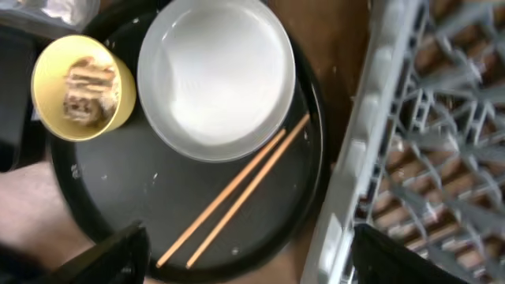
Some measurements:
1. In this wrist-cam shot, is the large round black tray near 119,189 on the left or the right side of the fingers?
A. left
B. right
A
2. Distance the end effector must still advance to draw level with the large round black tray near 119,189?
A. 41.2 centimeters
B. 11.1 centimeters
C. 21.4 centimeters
C
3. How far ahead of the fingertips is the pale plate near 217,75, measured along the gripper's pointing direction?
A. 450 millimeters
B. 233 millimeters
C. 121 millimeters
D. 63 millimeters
B
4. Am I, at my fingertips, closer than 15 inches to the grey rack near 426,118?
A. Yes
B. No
A
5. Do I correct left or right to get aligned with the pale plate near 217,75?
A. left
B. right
A
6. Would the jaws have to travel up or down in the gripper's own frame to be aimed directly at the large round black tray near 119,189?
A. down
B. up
A
